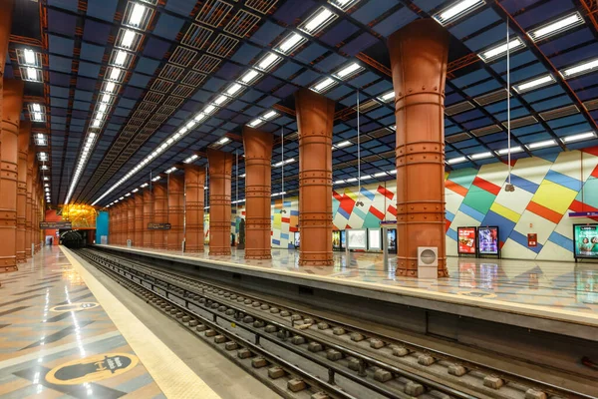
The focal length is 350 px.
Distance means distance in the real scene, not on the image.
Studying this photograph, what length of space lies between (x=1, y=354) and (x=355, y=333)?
6437 mm

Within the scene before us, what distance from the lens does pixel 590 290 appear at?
898 centimetres

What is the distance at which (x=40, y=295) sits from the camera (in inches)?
406

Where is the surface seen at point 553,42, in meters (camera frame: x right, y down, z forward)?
(8.00, -4.93, 11.14)

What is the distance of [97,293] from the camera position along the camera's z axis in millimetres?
10961

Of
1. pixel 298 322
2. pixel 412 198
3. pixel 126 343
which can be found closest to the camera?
pixel 126 343

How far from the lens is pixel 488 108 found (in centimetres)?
1670

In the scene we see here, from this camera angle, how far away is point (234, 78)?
48.2 feet

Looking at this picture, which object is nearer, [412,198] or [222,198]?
[412,198]

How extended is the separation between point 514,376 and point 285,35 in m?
10.7

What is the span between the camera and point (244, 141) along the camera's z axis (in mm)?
21531

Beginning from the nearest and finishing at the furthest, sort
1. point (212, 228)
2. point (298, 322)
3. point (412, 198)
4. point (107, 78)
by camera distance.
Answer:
point (298, 322) < point (412, 198) < point (107, 78) < point (212, 228)

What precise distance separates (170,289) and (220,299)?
505cm

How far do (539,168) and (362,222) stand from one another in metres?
14.6

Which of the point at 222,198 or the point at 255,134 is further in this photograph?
the point at 222,198

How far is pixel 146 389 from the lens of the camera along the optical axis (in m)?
4.27

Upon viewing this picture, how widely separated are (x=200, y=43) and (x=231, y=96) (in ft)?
15.0

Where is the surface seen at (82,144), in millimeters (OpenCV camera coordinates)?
(-15490, -3953, 25344)

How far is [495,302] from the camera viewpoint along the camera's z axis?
677 cm

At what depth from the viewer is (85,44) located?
1190 cm

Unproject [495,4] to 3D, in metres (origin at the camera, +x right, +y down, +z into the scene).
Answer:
(5.29, -5.24, 9.54)

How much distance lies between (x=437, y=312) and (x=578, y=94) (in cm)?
1290

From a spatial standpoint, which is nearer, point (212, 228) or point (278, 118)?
point (278, 118)
